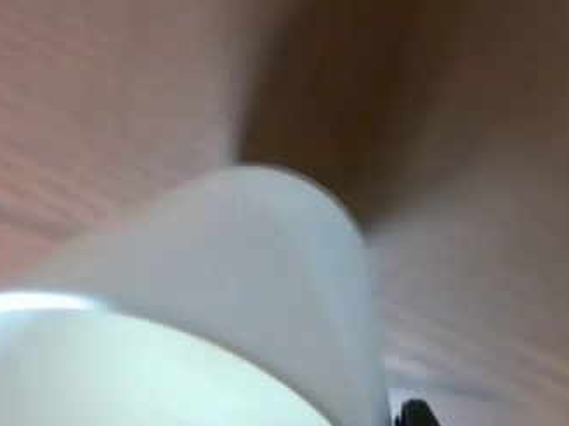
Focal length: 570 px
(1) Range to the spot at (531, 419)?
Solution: Around 195 millimetres.
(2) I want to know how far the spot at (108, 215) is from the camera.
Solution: Around 204 millimetres.
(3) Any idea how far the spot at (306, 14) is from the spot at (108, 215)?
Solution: Around 95 millimetres.
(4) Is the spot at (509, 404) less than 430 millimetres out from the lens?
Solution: Yes.
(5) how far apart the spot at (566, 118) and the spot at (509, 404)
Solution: Around 105 millimetres.
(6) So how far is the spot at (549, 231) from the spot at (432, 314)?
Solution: Around 49 millimetres.
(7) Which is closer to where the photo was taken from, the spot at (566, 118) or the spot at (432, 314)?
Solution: The spot at (566, 118).
